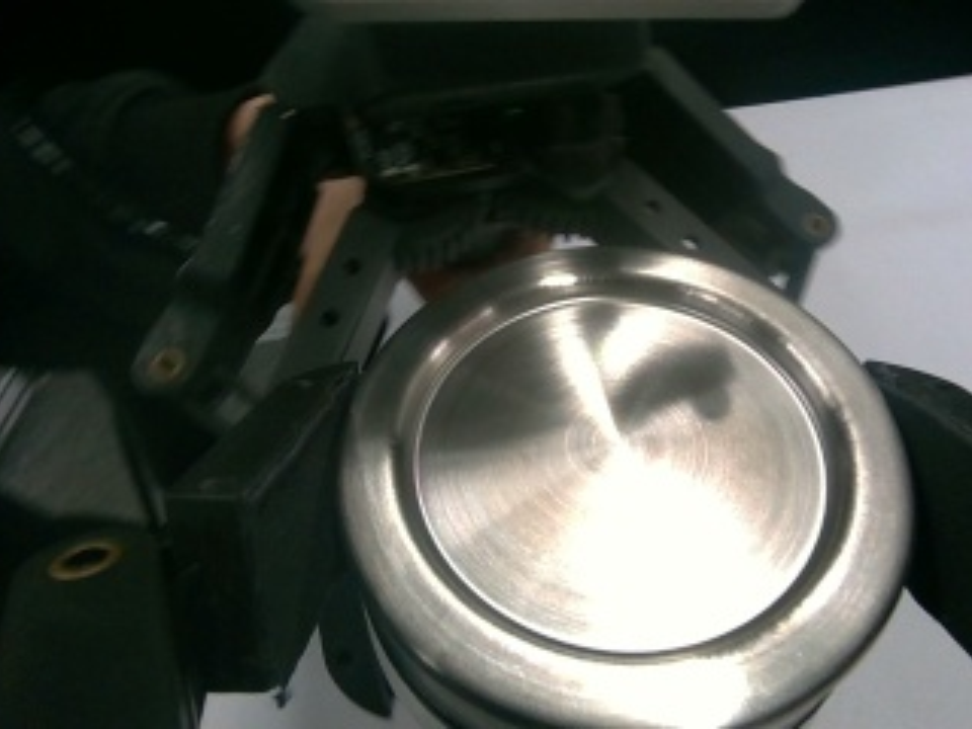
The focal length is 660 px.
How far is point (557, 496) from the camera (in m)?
0.07
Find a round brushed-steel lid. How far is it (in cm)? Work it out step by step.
Pixel: (627, 505)
Endpoints: (341, 487), (906, 487)
Apparent size = 906 - 341 = 565 px
Physical size ≈ 6.4 cm
Depth = focal length × physical size / apparent size = 660 × 6.4 / 565 = 7.5 cm
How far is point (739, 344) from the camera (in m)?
0.09
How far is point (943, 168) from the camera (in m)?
0.41
